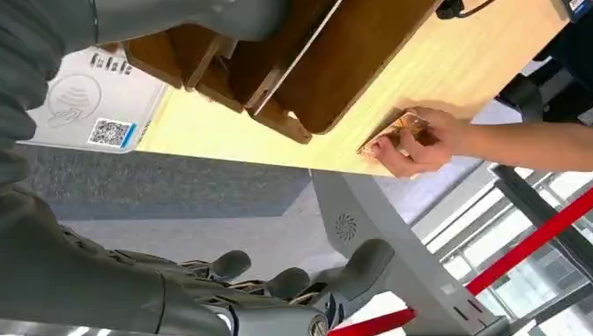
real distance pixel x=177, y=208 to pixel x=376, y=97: 153.1 cm
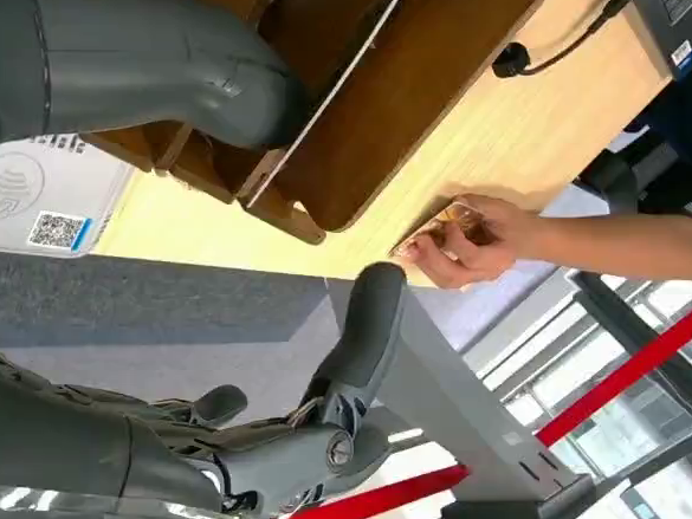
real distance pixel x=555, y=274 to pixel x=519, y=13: 332.5 cm
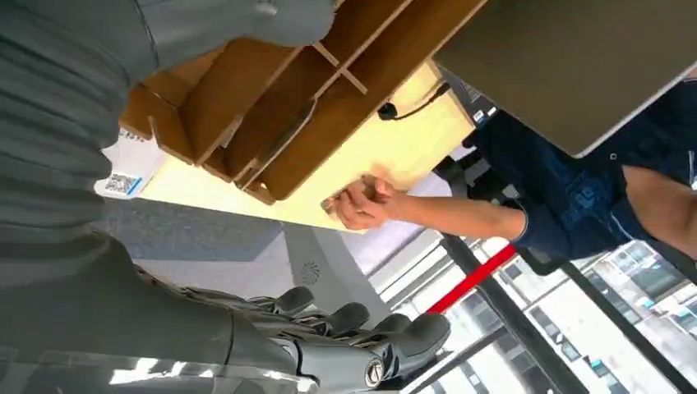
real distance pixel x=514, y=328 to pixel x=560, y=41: 321.3 cm
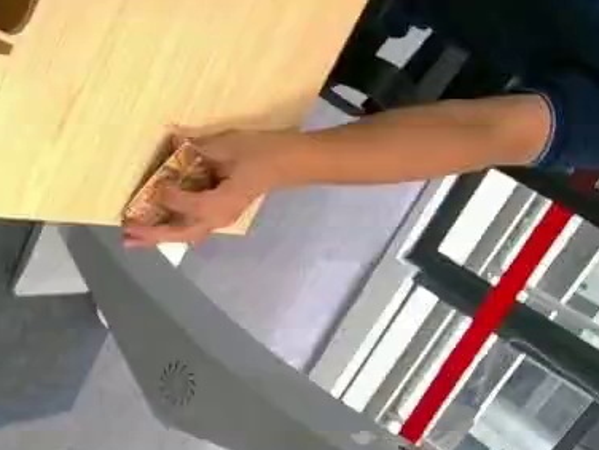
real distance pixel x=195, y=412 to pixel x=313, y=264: 156.5 cm
